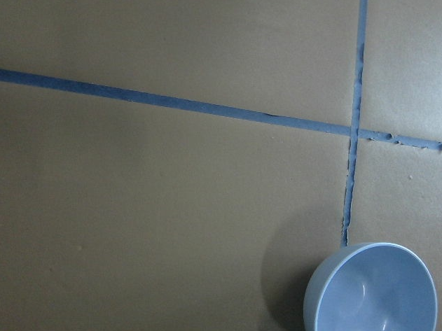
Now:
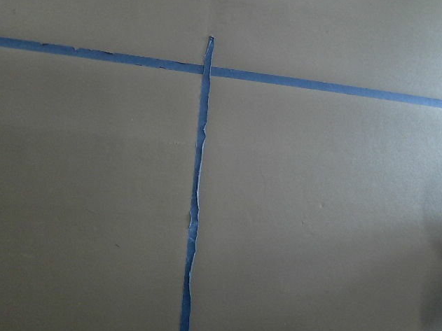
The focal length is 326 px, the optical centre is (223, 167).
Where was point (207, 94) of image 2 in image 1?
out of view
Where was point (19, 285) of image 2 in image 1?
out of view
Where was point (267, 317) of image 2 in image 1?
out of view
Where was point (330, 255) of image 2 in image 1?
[87, 313]
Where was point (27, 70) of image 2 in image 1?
out of view
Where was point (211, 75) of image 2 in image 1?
out of view
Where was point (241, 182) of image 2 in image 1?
out of view
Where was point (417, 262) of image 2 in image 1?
[214, 315]
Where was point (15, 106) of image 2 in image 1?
out of view
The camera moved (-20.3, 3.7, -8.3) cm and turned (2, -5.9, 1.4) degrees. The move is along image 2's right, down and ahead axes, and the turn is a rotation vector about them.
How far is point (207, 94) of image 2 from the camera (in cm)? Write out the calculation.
Match in image 1: out of view, so can't triangulate
Estimated depth ≈ 35.1 cm
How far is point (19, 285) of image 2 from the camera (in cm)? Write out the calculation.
Match in image 1: out of view, so can't triangulate
Estimated depth ≈ 31.0 cm
